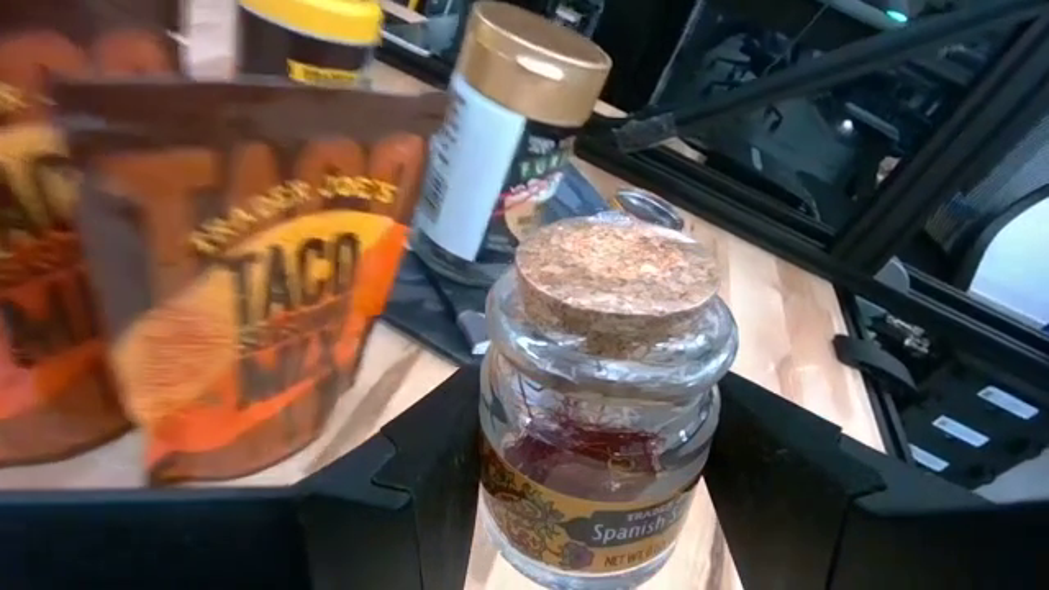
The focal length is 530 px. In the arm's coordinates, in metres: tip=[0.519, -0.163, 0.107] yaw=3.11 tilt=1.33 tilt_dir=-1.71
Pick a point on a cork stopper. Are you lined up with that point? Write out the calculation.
Cork stopper: at (617, 277)
Spot straight below the gripper: (578, 394)
Gap right in the picture ≈ -0.010 m (as if seen from straight overhead; perspective puts the point's pixel right of the landing spot)
Gap up in the picture ≈ -0.008 m (as if seen from straight overhead; perspective puts the point's pixel above the landing spot)
Picture right, in the arm's axes = (cos(yaw), sin(yaw)) = (cos(3.11), sin(3.11)) = (-1.000, 0.032)
Picture up, in the arm's axes = (-sin(yaw), cos(yaw)) = (-0.032, -1.000)
Move = gap right × picture right + gap up × picture up = -0.010 × (-1.000, 0.032) + (-0.008) × (-0.032, -1.000) = (0.010, 0.008) m
New position = tip + move = (0.519, -0.163) + (0.010, 0.008) = (0.529, -0.155) m
Length of the move = √(0.010² + 0.008²) = 0.013 m
Lined up (within 0.02 m)? 0.013 < 0.02, so yes
